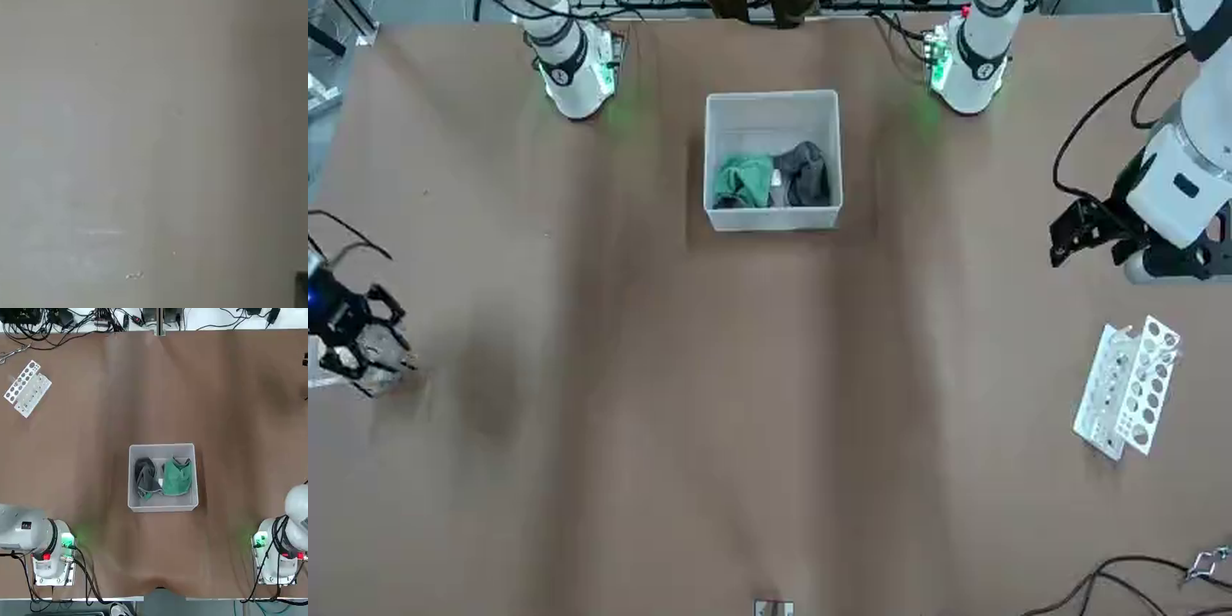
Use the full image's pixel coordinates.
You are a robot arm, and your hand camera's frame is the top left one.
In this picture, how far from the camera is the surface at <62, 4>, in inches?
Its depth is about 21.7 inches.
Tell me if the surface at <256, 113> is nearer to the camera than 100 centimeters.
yes
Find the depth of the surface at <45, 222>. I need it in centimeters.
Maybe 60.2 centimeters.
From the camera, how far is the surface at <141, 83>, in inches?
It's 22.2 inches away.
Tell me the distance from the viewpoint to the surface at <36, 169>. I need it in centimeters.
Close to 58.9 centimeters.
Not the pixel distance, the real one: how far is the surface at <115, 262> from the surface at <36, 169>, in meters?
My estimate is 0.137 meters.
